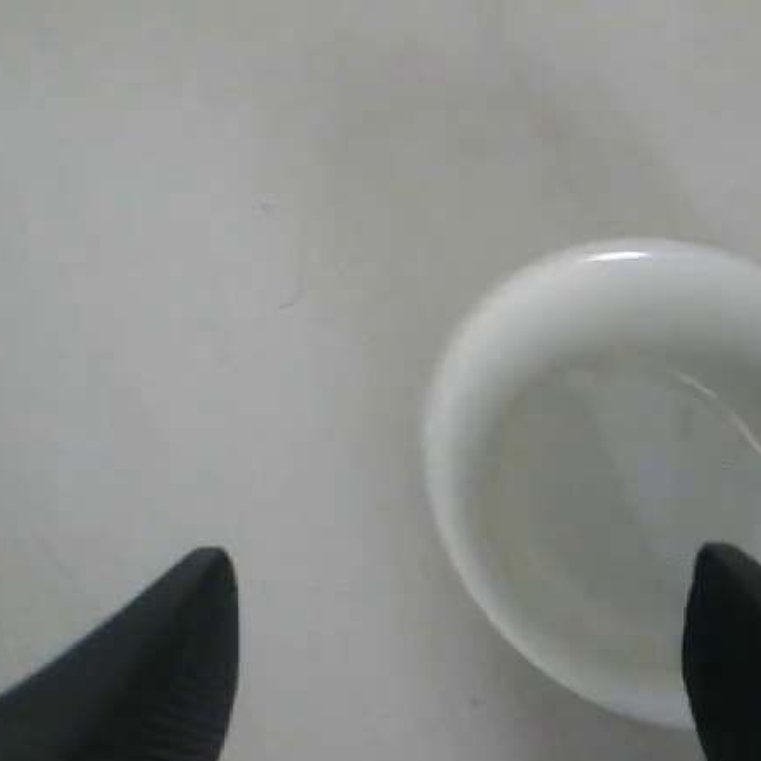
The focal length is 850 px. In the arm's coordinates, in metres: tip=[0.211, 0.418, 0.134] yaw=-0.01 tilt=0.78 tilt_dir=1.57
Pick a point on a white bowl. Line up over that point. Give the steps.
White bowl: at (647, 401)
Going straight down, the gripper lands at: (458, 685)
Offset right in the image ≈ 0.060 m
Offset up in the image ≈ 0.089 m
Image right, in the arm's axes = (cos(yaw), sin(yaw)) = (cos(-0.01), sin(-0.01)) = (1.000, -0.010)
Image up, in the arm's axes = (-sin(yaw), cos(yaw)) = (0.010, 1.000)
Move = offset right × image right + offset up × image up = 0.060 × (1.000, -0.010) + 0.089 × (0.010, 1.000) = (0.061, 0.088) m
Goal = tip + move = (0.211, 0.418) + (0.061, 0.088) = (0.272, 0.506) m
Distance to move = √(0.061² + 0.088²) = 0.107 m
Lined up before moving (within 0.02 m)? 0.107 ≥ 0.02, so no
